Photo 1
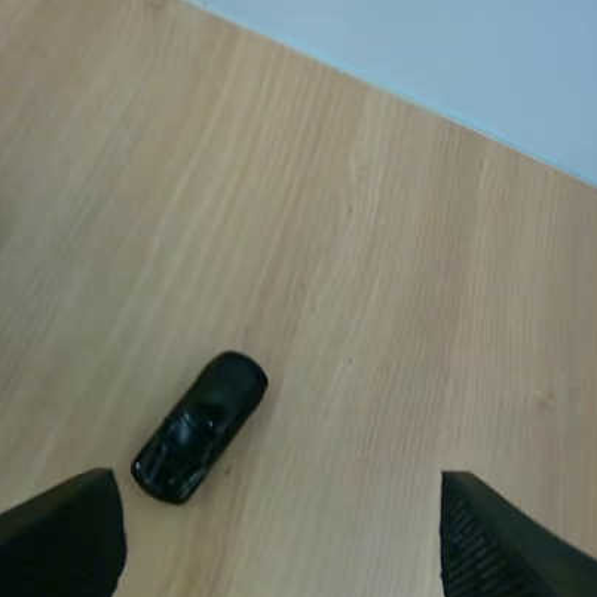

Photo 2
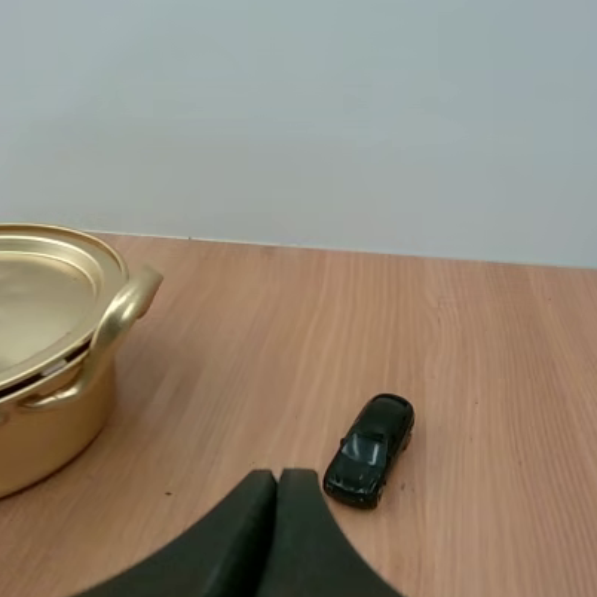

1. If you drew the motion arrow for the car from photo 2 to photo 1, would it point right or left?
left
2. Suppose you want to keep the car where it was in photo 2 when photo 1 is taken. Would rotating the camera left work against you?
no
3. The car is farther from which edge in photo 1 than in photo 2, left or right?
right
